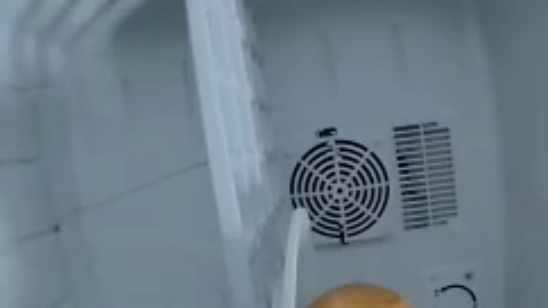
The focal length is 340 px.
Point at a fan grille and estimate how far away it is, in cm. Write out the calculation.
Position in the image: (338, 191)
Opposite edges: (301, 159), (379, 219)
Size in the image = √((379 − 301)² + (219 − 159)²) = 98 px
Real size ≈ 8.1 cm
Distance = focal length × real size / size in the image = 340 × 8.1 / 98 = 28.1 cm
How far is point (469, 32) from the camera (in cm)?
24.3
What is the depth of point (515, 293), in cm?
25.1
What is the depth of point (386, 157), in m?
0.27
